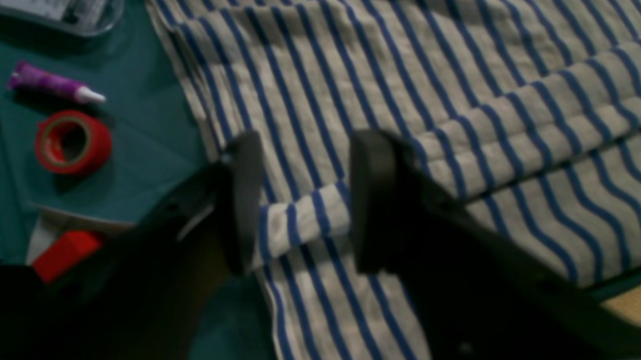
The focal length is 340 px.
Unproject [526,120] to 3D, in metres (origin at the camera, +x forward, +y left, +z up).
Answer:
(0.224, -0.137, 0.040)

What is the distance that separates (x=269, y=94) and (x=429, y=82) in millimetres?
115

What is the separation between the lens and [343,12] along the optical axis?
0.253 m

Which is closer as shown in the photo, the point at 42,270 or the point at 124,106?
the point at 42,270

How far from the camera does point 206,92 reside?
0.829 ft

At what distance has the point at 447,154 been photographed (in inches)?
8.78

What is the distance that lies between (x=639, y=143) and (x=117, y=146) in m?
0.366

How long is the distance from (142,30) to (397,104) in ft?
0.694

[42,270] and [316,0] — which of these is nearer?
[42,270]

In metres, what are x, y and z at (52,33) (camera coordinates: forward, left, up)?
(0.275, 0.222, 0.122)

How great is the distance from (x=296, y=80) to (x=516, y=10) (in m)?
0.166

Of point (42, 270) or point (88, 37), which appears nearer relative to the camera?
point (42, 270)

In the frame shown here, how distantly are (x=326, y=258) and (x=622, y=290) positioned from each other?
0.623 feet

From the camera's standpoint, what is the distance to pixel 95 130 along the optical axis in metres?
0.243

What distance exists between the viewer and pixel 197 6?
267 mm

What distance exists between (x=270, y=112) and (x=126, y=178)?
119 mm

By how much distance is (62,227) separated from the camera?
0.793 ft

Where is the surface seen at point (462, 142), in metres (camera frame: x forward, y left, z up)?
(0.224, -0.094, 0.025)

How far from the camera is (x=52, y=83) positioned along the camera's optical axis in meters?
0.250

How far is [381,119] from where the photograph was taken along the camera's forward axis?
23.8 cm

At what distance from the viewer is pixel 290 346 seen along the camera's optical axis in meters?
0.212
